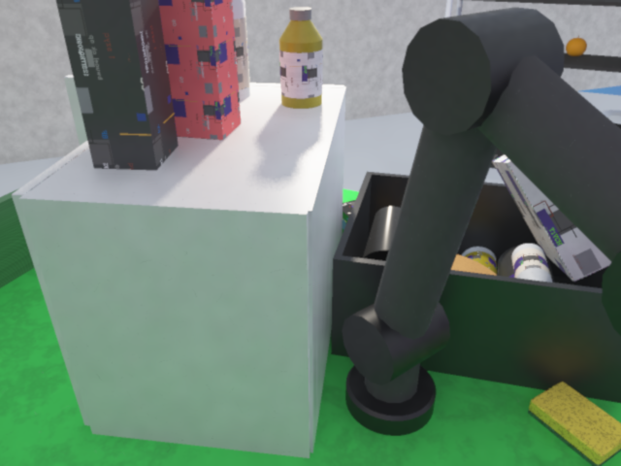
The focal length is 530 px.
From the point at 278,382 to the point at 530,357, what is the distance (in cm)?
35.2

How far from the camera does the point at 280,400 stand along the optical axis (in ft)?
1.961

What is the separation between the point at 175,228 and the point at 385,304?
24.8cm

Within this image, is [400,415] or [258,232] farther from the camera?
[400,415]

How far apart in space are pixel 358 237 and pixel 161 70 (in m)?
0.430

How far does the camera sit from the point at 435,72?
425 millimetres

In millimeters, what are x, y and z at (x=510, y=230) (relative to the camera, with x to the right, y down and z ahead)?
(354, -4, 941)

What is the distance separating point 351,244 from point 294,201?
0.317 m

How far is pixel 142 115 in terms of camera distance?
1.749ft

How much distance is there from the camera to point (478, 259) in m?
0.902

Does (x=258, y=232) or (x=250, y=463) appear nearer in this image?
(x=258, y=232)

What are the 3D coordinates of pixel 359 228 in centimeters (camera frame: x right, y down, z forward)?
(8.0, -0.7, 87.3)

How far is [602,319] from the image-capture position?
0.659 metres

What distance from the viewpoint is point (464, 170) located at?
1.537 ft

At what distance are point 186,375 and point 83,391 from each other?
14.1cm

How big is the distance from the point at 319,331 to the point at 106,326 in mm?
242

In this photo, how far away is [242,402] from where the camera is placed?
1.994 ft

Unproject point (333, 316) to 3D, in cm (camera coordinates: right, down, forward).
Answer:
(3.3, 11.9, 75.9)

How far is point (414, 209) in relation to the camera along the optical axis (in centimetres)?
51.3

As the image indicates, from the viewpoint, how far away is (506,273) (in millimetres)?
863
